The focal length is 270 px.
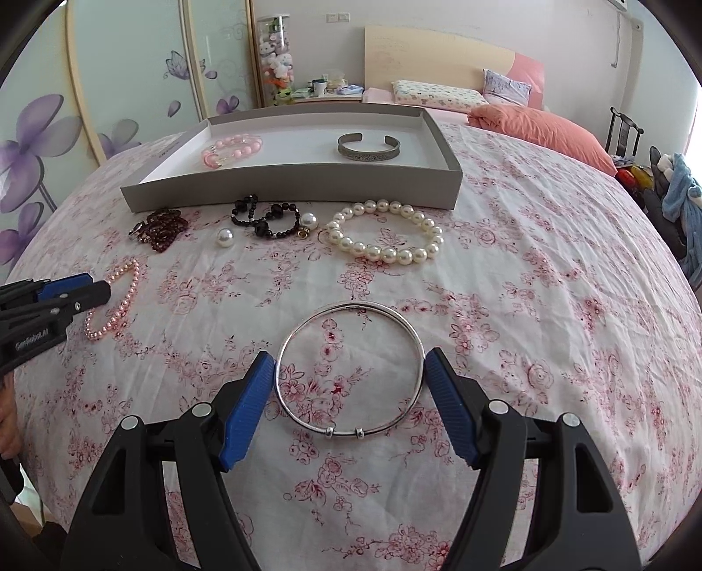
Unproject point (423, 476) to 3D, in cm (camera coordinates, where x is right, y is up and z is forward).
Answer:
(3.0, -7.9, 8.9)

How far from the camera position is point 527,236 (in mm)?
179

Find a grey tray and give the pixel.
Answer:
[299, 187]

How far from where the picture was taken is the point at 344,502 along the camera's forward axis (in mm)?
83

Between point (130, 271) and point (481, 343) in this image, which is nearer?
point (481, 343)

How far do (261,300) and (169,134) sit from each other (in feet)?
4.738

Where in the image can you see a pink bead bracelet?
(231,149)

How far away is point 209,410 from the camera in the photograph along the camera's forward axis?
6.9 centimetres

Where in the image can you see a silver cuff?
(370, 147)

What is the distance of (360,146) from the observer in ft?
0.897

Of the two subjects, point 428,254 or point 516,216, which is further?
point 516,216

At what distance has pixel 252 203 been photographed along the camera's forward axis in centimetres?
19.0

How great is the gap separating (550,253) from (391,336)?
0.150m

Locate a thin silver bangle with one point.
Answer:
(351, 370)

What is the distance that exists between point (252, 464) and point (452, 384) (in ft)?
0.291

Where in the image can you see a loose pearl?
(225, 238)

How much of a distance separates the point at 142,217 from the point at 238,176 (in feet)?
0.431

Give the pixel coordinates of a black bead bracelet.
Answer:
[266,218]

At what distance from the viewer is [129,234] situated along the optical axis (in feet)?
0.623

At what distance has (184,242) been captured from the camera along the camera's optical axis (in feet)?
0.601

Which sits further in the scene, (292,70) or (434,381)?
(292,70)

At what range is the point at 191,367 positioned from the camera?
0.394 feet

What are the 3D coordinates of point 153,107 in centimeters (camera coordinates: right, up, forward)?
(-93.6, 84.3, 81.1)
